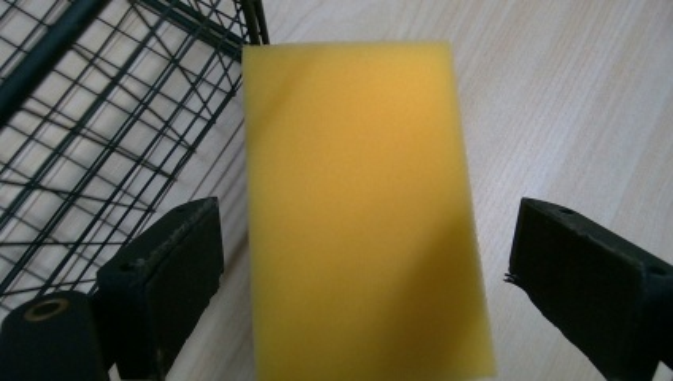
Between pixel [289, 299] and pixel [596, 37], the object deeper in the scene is pixel [596, 37].
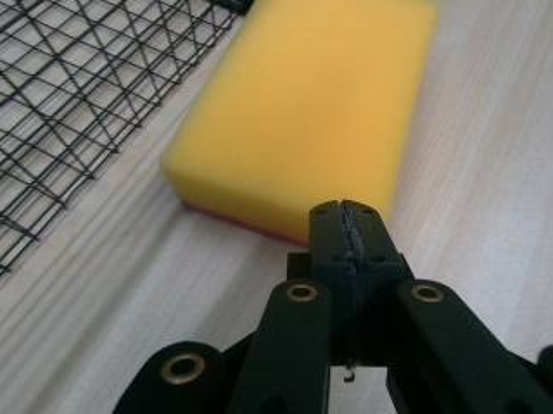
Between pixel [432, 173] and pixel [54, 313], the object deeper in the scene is pixel [432, 173].
